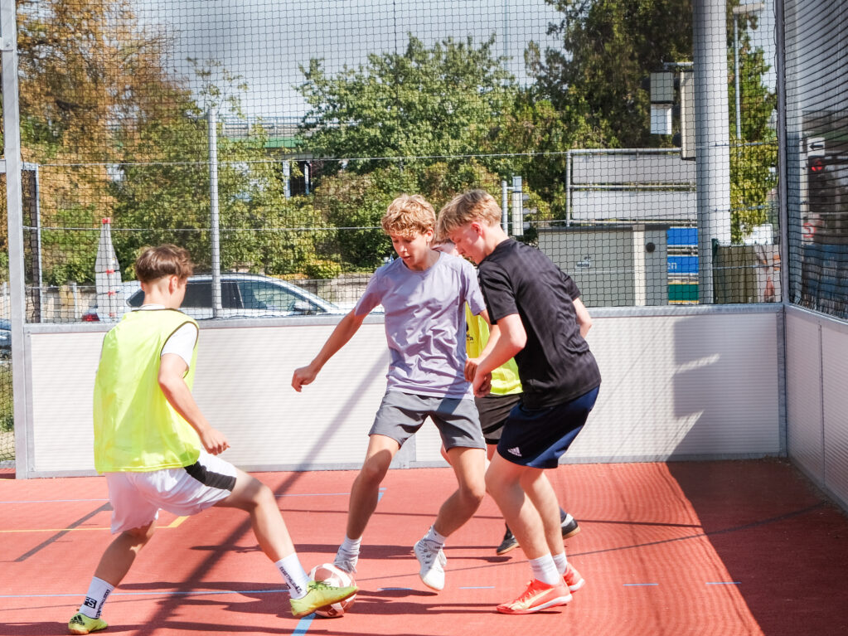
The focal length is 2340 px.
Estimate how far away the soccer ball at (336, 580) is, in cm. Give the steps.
Edge pixels: (331, 563), (331, 617)
Real size: about 23.2 cm
Apparent size = 617 - 563 = 54 px
Depth = focal length * real size / apparent size = 2340 * 23.2 / 54 = 1005.3 cm
